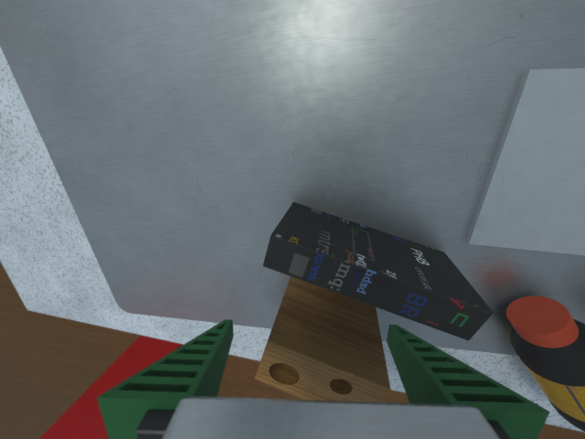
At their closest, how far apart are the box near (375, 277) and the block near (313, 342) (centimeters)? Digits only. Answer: 4.7
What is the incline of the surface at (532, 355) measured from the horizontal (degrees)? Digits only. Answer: 64
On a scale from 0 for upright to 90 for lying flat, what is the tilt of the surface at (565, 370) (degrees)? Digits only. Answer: 56
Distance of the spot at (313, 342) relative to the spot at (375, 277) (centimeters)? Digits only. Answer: 6.7
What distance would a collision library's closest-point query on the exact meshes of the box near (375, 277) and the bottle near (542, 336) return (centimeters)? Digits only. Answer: 5.0
